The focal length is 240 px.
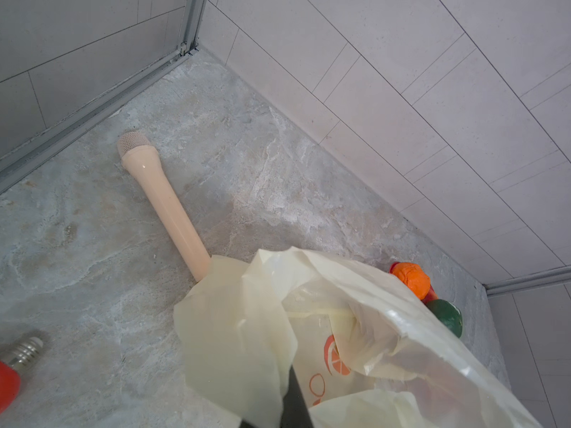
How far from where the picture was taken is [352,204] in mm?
581

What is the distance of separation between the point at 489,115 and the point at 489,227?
12.75 inches

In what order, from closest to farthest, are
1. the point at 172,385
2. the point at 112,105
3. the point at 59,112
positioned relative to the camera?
the point at 172,385 < the point at 59,112 < the point at 112,105

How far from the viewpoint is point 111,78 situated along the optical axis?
36.7cm

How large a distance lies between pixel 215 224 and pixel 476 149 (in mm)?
615

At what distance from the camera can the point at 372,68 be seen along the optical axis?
537 mm

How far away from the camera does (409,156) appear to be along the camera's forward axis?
0.64 meters

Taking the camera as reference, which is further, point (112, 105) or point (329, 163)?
point (329, 163)

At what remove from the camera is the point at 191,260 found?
0.31m

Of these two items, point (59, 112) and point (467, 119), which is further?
point (467, 119)

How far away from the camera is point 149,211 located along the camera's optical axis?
31.5 centimetres

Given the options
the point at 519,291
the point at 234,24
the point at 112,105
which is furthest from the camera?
the point at 519,291

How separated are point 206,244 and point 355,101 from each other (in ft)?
1.55

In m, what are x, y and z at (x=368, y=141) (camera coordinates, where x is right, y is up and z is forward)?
(0.212, 0.175, 0.641)

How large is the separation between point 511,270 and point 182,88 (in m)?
1.03

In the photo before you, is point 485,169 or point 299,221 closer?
point 299,221

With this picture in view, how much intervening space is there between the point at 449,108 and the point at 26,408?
77.9 cm

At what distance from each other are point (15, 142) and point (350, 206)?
0.57 m

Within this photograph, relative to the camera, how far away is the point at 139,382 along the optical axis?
0.24m

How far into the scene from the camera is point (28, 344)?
0.20 metres

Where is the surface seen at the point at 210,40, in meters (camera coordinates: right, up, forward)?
(-0.178, 0.383, 0.570)

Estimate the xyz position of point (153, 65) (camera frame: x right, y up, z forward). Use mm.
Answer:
(-243, 255, 437)

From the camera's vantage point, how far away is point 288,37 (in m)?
0.54
